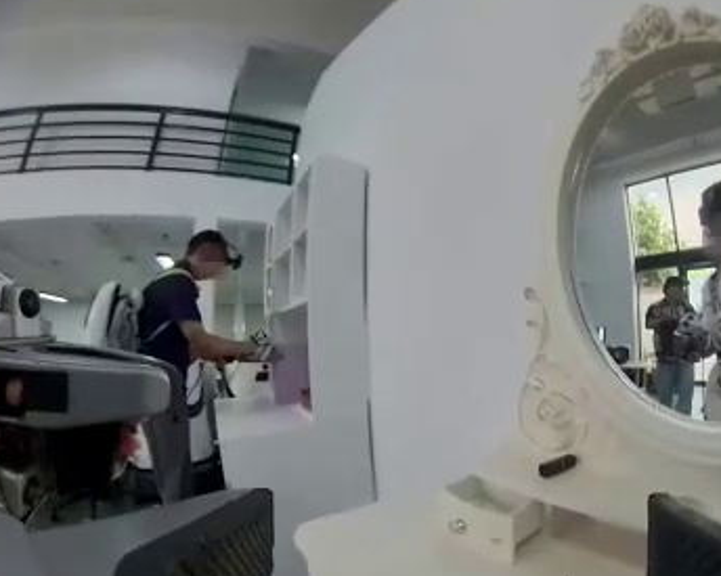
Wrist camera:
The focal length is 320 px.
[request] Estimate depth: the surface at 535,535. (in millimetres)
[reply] 342
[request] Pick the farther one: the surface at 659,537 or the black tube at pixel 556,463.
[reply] black tube at pixel 556,463
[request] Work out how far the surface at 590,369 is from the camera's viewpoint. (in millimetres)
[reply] 410
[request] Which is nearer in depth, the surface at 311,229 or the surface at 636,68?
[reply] surface at 636,68
